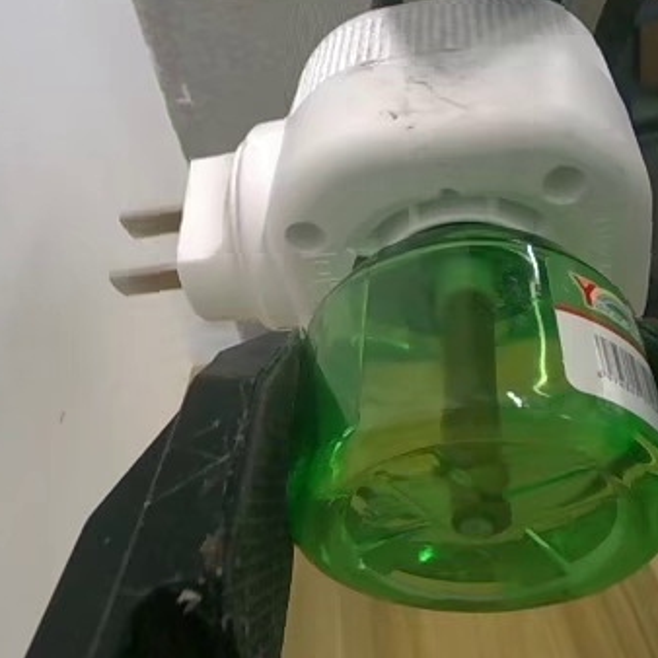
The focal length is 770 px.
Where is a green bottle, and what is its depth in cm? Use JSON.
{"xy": [483, 464], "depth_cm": 7.6}
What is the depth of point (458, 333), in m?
0.08
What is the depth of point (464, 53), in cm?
10.5
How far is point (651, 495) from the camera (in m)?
0.08
